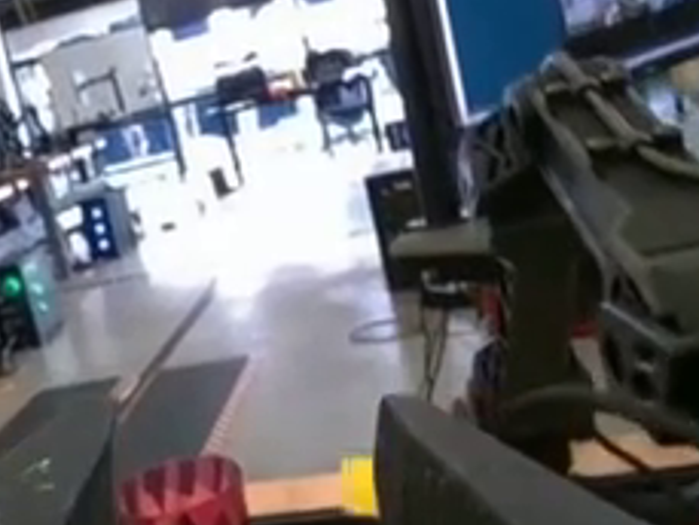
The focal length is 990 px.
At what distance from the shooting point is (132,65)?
18.879 ft

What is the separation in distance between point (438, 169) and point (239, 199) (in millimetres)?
4689

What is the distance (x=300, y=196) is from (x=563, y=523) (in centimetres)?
574.7

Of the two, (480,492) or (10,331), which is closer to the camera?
(480,492)

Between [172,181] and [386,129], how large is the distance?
127.9cm

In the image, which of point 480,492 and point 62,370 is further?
point 62,370

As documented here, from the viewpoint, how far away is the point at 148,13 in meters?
5.768

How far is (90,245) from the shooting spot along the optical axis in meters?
5.771

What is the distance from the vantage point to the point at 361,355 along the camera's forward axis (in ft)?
12.718

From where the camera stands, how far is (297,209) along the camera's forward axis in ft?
18.960

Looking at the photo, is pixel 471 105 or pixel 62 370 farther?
pixel 62 370

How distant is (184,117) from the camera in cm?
580.5

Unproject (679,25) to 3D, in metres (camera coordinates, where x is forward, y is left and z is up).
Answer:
(1.394, -0.419, 0.308)

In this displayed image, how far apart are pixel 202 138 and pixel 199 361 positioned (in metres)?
2.089

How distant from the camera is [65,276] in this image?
5.841 metres

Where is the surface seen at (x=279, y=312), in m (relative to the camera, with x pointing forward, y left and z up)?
(4.641, 0.341, -0.235)

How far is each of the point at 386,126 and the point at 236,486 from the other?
5.288 meters

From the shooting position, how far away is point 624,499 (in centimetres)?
82.9

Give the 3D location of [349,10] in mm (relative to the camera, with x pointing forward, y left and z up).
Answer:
(5919, 24, 1475)

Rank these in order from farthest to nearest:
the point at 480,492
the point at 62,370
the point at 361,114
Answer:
the point at 361,114 > the point at 62,370 > the point at 480,492

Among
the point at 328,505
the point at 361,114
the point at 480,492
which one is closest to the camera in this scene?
the point at 480,492

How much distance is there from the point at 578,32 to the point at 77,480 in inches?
49.35

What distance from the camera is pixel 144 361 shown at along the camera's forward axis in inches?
166.41
